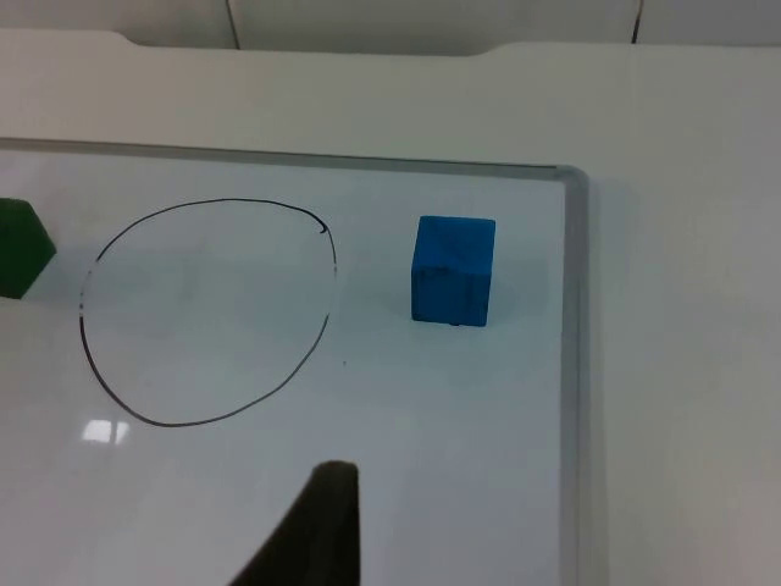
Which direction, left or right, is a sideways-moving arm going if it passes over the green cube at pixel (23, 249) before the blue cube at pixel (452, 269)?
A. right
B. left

A. right

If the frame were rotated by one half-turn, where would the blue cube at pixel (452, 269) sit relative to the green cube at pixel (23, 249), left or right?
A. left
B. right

A. left

